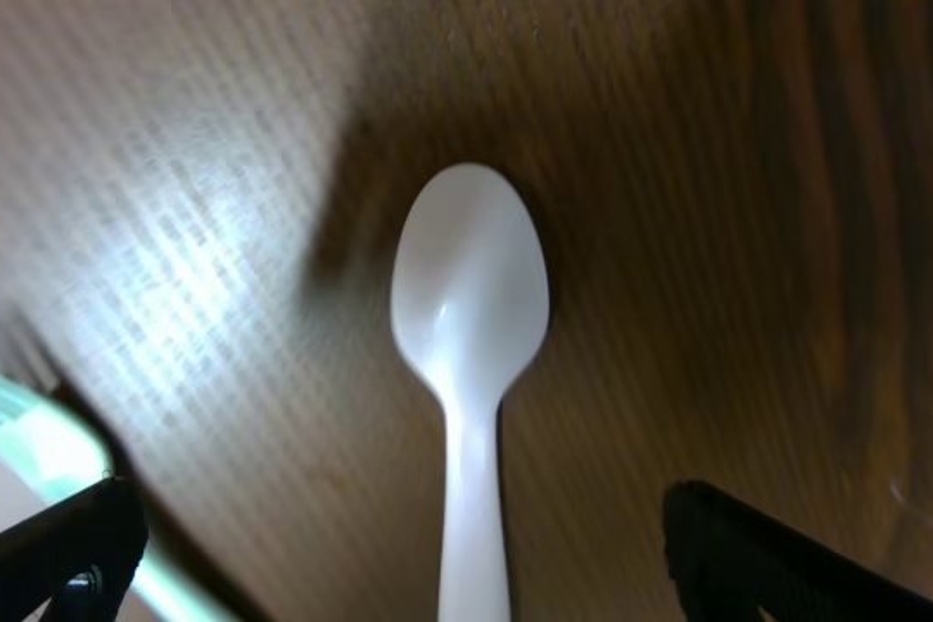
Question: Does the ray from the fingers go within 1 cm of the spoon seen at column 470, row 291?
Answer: nope

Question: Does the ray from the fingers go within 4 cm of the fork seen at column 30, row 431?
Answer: nope

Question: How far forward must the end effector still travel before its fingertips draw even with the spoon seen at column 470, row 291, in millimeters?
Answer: 43 mm

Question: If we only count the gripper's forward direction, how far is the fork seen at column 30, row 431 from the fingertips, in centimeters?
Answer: 4.4 cm

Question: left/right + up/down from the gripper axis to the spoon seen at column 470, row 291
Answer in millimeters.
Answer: 17 mm to the right / 22 mm up

